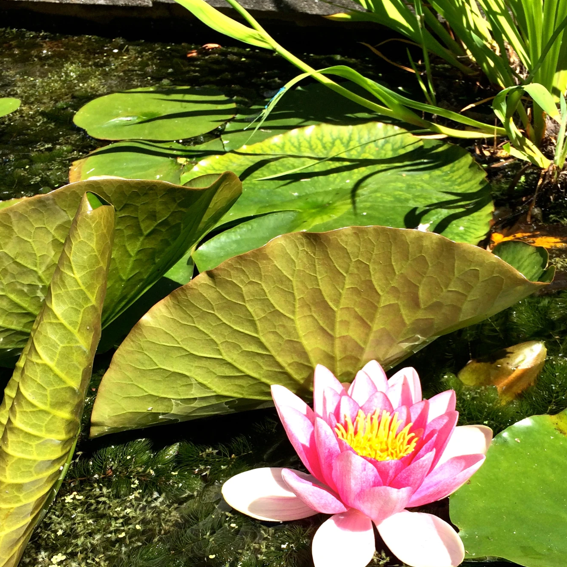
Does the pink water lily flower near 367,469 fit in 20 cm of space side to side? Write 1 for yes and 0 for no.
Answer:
1
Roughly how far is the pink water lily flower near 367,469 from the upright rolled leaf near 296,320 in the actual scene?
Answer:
That's roughly 9.8 cm.
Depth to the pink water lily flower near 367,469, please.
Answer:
Close to 41.8 cm.
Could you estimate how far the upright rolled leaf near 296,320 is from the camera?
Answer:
I'd say 48.0 cm.
